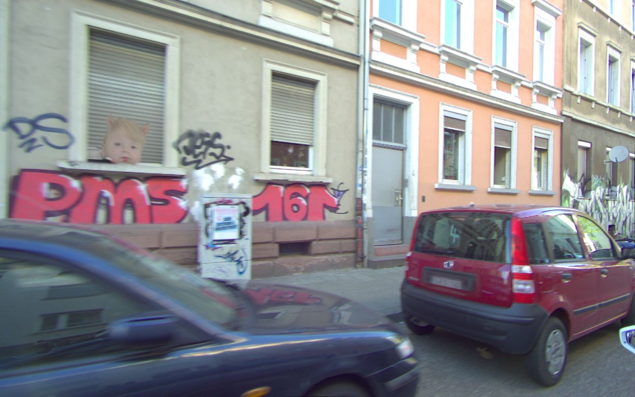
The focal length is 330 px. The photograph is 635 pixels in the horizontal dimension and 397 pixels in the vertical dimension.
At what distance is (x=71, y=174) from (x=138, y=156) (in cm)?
89

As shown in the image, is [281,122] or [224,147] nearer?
[224,147]

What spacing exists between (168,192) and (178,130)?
3.14ft

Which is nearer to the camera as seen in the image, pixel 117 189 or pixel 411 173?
pixel 117 189

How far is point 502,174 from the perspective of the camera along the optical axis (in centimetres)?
1020

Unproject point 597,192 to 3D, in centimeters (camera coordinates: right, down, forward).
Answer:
(1124, -32, 1318)

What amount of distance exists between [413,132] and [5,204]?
291 inches

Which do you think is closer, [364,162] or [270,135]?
[270,135]

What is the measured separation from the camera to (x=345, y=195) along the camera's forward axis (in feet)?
22.4

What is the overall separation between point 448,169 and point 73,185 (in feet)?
27.5

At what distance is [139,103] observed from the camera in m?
5.03

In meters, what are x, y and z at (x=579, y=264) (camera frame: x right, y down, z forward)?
(2.53, 0.60, 3.18)

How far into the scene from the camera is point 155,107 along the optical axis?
514 cm

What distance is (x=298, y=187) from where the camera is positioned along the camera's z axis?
6.27 meters

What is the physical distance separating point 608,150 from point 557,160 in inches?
141

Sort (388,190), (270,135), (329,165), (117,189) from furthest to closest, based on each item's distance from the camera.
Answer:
1. (388,190)
2. (329,165)
3. (270,135)
4. (117,189)

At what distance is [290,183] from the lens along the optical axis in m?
6.15

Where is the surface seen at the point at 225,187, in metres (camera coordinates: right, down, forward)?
(-1.60, -0.22, 5.52)

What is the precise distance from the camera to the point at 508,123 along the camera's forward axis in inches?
390

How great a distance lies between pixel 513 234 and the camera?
114 inches

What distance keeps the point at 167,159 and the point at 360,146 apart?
3.75m

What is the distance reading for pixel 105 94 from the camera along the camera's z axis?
15.8 feet

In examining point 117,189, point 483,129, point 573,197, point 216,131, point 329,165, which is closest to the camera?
point 117,189
